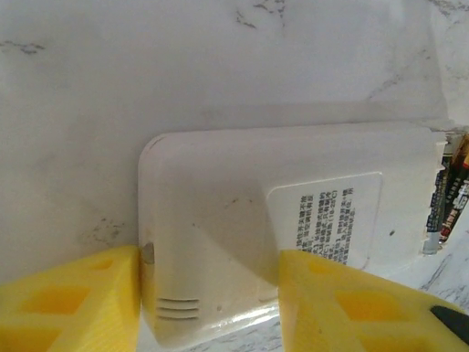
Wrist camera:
Prompt: Which is nearer the right edge of the frame, the white label @ (328,228) or the remote @ (209,201)?
(a) the white label (b) the remote
Response: (a) the white label

Prompt: If someone blew on the white label @ (328,228) from the side facing away from the middle of the photo, which way would it drift in the image, left or right?
(a) left (b) right
Response: (a) left

